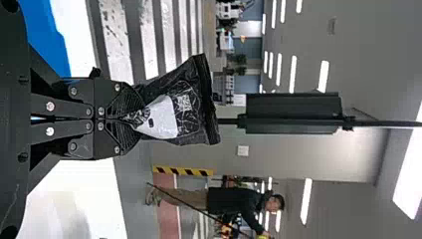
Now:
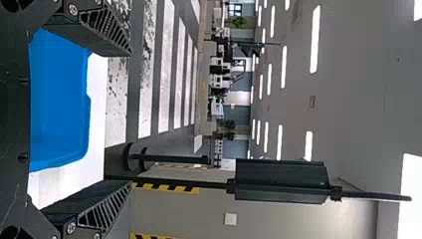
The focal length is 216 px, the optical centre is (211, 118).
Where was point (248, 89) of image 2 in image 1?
[259, 17]
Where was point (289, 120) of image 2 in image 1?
[304, 50]
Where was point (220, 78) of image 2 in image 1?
[228, 6]
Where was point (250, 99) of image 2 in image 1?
[261, 29]
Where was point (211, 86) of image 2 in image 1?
[219, 17]
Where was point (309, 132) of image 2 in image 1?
[324, 62]
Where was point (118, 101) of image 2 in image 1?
[119, 41]
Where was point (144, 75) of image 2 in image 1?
[143, 9]
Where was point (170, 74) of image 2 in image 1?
[172, 5]
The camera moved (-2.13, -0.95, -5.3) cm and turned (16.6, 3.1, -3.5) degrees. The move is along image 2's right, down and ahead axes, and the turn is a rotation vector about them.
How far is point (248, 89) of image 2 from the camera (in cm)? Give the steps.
Match in image 1: (259, 17)
Lens distortion: small
Corrected for the turn = (259, 17) rotated by (-16.6, -3.1, 3.5) degrees = (247, 89)
Disparity in x = 247 − 248 = -1 px, too small to triangulate
Depth by eye ≈ 1274.7 cm
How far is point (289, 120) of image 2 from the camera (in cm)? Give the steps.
Match in image 1: (304, 50)
Lens distortion: small
Corrected for the turn = (304, 50) rotated by (-16.6, -3.1, 3.5) degrees = (289, 120)
Disparity in x = 289 − 289 = 0 px, too small to triangulate
Depth by eye ≈ 584.2 cm
